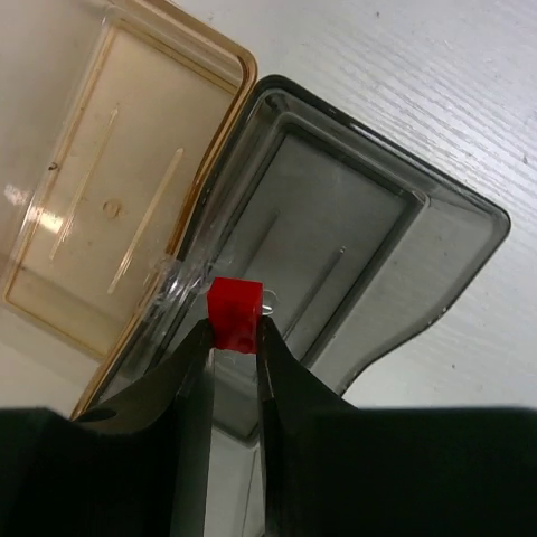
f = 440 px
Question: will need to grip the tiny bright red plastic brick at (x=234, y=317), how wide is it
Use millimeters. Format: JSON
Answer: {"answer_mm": 16}

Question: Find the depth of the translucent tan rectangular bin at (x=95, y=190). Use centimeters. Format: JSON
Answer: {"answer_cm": 19.6}

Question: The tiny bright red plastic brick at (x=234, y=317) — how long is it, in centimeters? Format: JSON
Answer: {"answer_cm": 2.4}

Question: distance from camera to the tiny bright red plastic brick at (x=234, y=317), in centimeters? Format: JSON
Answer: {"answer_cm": 13.9}

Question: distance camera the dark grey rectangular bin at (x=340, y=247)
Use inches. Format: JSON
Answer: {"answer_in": 7.5}

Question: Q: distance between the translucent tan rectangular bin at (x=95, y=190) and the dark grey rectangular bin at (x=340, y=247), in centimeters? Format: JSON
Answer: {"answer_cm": 11.1}

